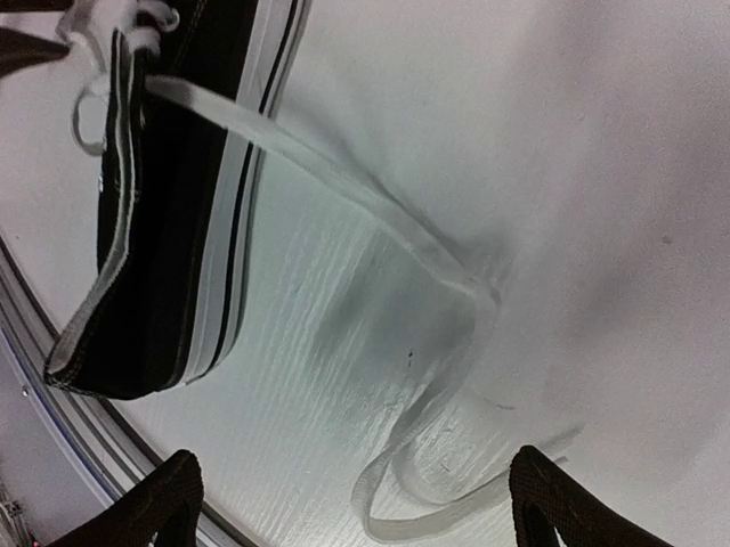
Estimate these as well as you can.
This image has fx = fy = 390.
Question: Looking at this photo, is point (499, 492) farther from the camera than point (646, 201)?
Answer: yep

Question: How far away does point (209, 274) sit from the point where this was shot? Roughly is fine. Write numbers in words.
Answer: thirteen centimetres

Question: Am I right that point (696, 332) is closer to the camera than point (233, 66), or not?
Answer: yep

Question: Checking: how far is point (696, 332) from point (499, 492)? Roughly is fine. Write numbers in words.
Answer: nine centimetres

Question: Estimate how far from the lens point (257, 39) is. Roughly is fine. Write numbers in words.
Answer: eleven centimetres

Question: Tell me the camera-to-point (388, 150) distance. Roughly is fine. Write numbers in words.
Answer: twelve centimetres

